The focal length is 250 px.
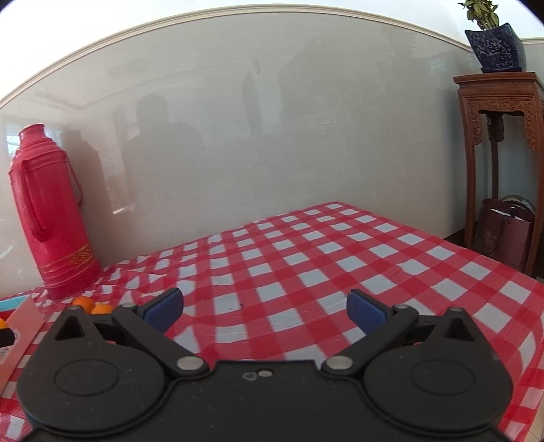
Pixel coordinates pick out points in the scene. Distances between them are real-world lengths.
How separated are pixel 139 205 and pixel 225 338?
16.48 inches

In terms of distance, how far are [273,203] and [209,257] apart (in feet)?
0.75

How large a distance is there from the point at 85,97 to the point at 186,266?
1.551ft

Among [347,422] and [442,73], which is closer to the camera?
[347,422]

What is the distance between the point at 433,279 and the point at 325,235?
219mm

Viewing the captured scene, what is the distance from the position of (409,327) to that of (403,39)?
0.92 m

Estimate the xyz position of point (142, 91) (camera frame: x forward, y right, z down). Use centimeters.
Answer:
(46.0, -27.7, -31.4)

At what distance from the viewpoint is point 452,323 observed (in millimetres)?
69

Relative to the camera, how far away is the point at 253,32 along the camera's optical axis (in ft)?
1.57

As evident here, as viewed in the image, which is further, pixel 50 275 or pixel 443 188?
pixel 443 188

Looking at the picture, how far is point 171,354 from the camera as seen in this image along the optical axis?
0.194 ft

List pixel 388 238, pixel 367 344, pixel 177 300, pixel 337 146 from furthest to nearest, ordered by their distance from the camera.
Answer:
pixel 337 146, pixel 388 238, pixel 177 300, pixel 367 344

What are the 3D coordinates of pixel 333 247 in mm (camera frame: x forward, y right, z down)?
(378, 103, 24)

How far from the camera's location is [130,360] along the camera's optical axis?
52mm

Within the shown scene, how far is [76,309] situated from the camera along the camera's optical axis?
7.3 centimetres

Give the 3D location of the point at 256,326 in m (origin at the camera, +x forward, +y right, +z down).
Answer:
(0.246, -0.009, 0.097)

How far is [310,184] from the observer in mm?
611

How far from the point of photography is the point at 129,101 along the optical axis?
18.04 inches

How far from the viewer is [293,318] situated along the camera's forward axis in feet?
0.81

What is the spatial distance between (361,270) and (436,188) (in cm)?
67.0

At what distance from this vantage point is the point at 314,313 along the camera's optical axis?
0.809ft

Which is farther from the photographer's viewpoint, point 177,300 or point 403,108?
point 403,108

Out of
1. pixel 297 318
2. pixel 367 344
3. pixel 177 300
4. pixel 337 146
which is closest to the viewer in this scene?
pixel 367 344
